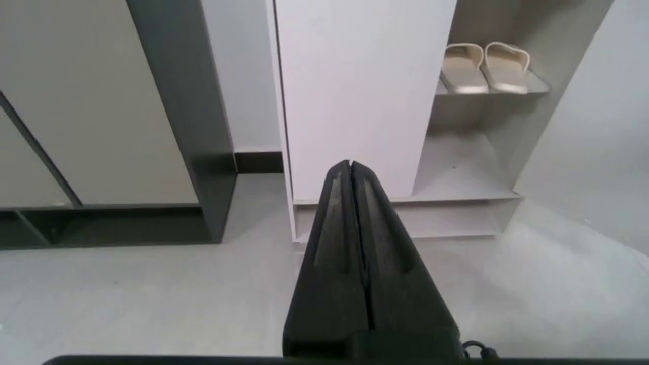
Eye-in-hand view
Depth of pixel column 28, row 117 from the viewer? Use cm.
Answer: 51.8
is the bottom shelf at column 461, row 167 further away than 200 centimetres from cam
Return a boolean.
Answer: False
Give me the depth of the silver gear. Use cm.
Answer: Not found.
